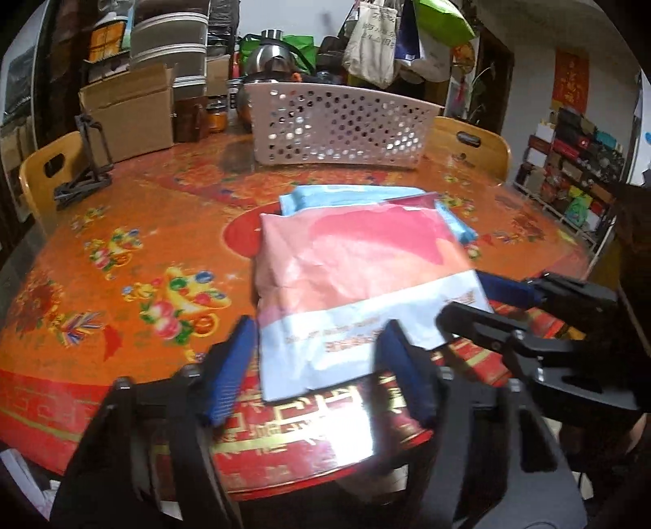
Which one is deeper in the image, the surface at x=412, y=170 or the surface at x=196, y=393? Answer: surface at x=412, y=170
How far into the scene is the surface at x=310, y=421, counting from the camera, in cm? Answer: 9.7
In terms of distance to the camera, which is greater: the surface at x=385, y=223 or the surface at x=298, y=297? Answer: surface at x=385, y=223
